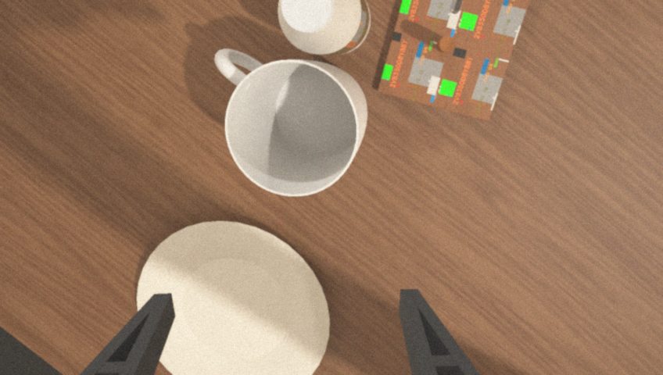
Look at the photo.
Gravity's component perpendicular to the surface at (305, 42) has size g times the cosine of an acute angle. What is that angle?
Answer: About 60°
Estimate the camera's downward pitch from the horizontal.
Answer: About 73°
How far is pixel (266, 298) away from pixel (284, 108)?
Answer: About 7.4 in
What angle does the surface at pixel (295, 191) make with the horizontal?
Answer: About 89°
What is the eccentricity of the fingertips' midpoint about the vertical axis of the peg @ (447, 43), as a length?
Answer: About 3.6 in
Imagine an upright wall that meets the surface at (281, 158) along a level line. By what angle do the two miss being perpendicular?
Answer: About 87°
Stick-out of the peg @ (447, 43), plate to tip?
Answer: About 1.9 in
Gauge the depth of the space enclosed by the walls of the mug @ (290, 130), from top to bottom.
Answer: About 4.4 in
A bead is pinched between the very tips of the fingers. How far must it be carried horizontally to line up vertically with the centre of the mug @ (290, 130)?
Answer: About 2.0 in
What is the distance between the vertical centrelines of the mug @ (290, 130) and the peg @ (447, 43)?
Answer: About 4.6 in
